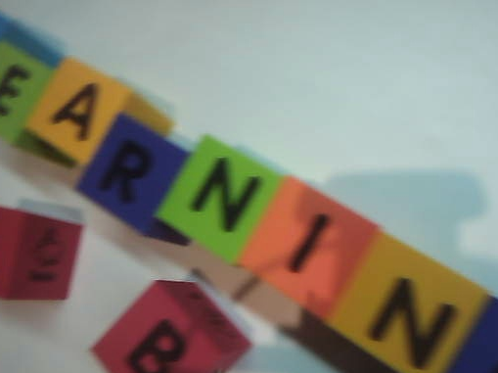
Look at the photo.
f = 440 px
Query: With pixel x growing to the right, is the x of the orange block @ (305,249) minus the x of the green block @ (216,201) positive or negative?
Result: positive
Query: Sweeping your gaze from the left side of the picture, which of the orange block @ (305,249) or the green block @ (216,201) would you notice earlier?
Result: the green block
